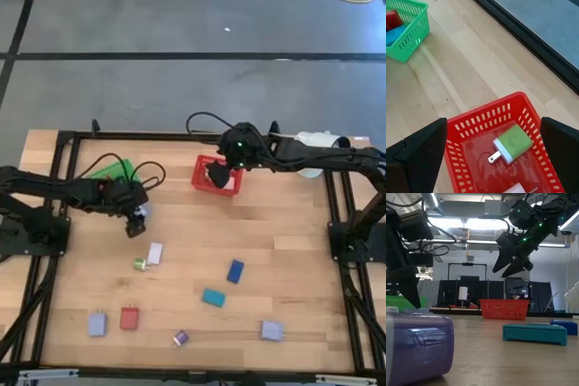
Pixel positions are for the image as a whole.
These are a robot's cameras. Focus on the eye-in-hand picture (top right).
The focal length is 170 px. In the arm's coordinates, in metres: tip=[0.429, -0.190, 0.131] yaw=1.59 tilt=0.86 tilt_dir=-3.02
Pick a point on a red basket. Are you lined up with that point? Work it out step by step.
Red basket: at (479, 158)
Spot straight below the gripper: (500, 158)
Gap right in the image ~ -0.029 m
Gap up in the image ~ 0.004 m
Image right, in the arm's axes = (cos(yaw), sin(yaw)) = (cos(1.59), sin(1.59)) = (-0.019, 1.000)
Image up, in the arm's axes = (-sin(yaw), cos(yaw)) = (-1.000, -0.019)
Move = gap right * image right + gap up * image up = -0.029 * (-0.019, 1.000) + 0.004 * (-1.000, -0.019) = (-0.003, -0.029) m
Target = tip + move = (0.429, -0.190) + (-0.003, -0.029) = (0.426, -0.219) m
Distance to move = sqrt((-0.003)**2 + (-0.029)**2) = 0.029 m
Lined up (within 0.02 m)? 0.029 >= 0.02, so no
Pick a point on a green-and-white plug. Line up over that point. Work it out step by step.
Green-and-white plug: at (512, 143)
Spot straight below the gripper: (500, 158)
Gap right in the image ~ 0.015 m
Gap up in the image ~ 0.014 m
Image right, in the arm's axes = (cos(yaw), sin(yaw)) = (cos(1.59), sin(1.59)) = (-0.019, 1.000)
Image up, in the arm's axes = (-sin(yaw), cos(yaw)) = (-1.000, -0.019)
Move = gap right * image right + gap up * image up = 0.015 * (-0.019, 1.000) + 0.014 * (-1.000, -0.019) = (-0.014, 0.015) m
Target = tip + move = (0.429, -0.190) + (-0.014, 0.015) = (0.415, -0.175) m
Distance to move = sqrt((-0.014)**2 + 0.015**2) = 0.021 m
Lined up before the move (within 0.02 m)? 0.021 >= 0.02, so no
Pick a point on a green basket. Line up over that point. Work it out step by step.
Green basket: at (388, 26)
Spot straight below the gripper: (500, 158)
Gap right in the image ~ -0.208 m
Gap up in the image ~ 0.252 m
Image right, in the arm's axes = (cos(yaw), sin(yaw)) = (cos(1.59), sin(1.59)) = (-0.019, 1.000)
Image up, in the arm's axes = (-sin(yaw), cos(yaw)) = (-1.000, -0.019)
Move = gap right * image right + gap up * image up = -0.208 * (-0.019, 1.000) + 0.252 * (-1.000, -0.019) = (-0.248, -0.213) m
Target = tip + move = (0.429, -0.190) + (-0.248, -0.213) = (0.181, -0.403) m
Distance to move = sqrt((-0.248)**2 + (-0.213)**2) = 0.327 m
Lined up before the move (within 0.02 m)? 0.327 >= 0.02, so no
